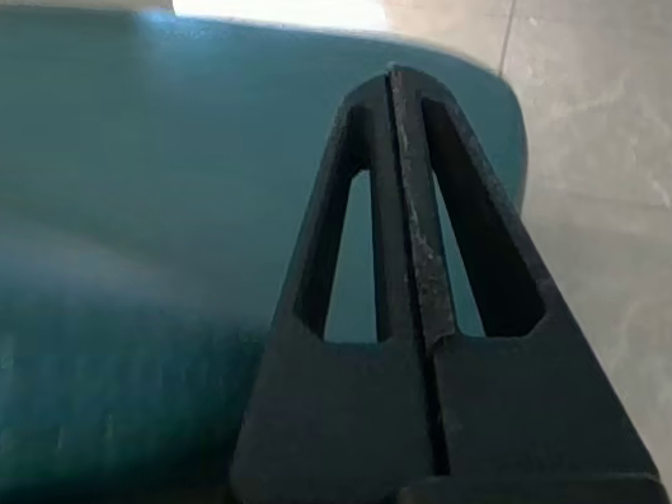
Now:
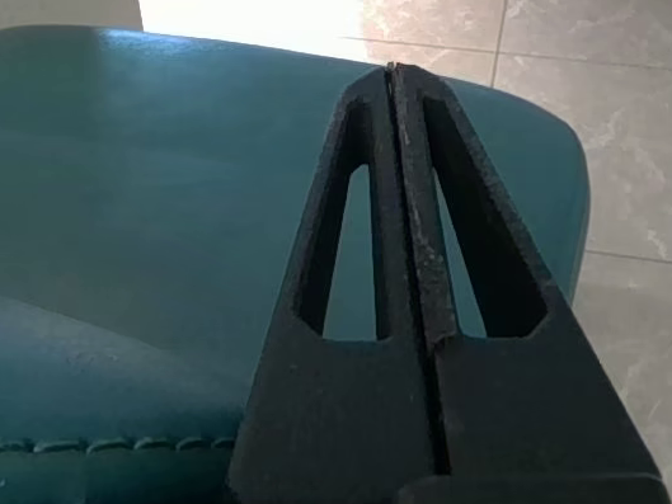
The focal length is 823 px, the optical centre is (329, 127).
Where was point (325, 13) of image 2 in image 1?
out of view
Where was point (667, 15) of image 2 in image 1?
out of view
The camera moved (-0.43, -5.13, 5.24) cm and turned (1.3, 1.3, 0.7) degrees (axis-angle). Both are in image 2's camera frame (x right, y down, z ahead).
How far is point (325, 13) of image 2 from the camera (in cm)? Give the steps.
Match in image 1: out of view, so can't triangulate
Depth by eye ≈ 186.2 cm
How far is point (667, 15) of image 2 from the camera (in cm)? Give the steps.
Match in image 1: out of view, so can't triangulate
Depth by eye ≈ 183.7 cm
